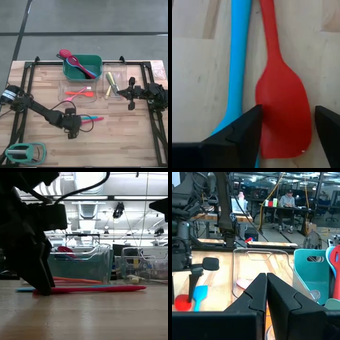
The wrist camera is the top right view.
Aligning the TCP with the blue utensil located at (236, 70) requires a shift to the left.
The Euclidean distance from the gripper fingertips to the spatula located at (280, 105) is 19 mm.
